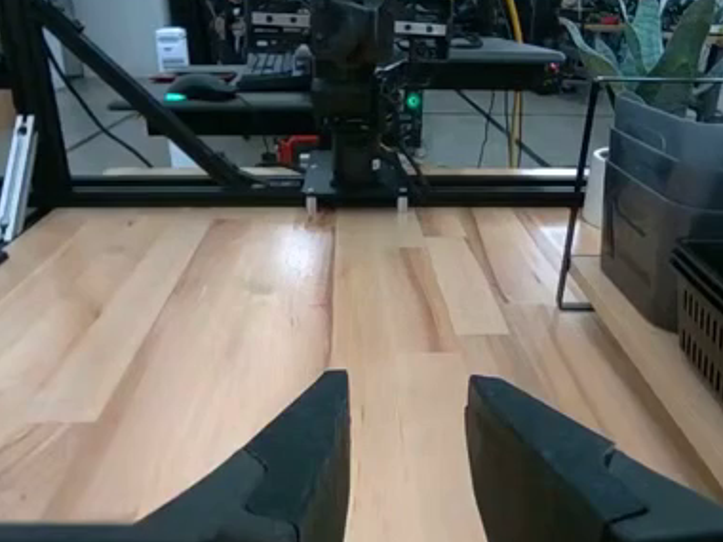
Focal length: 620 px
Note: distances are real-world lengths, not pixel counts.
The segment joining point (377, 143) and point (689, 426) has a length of 50 cm.
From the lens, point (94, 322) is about 47 cm away.
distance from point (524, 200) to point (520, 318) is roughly 30 cm
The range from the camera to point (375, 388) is 40 cm.
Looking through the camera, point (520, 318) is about 48 cm away.
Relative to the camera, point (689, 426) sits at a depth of 30 cm.
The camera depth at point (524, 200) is 74 cm.
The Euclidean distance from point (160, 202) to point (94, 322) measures 29 cm.
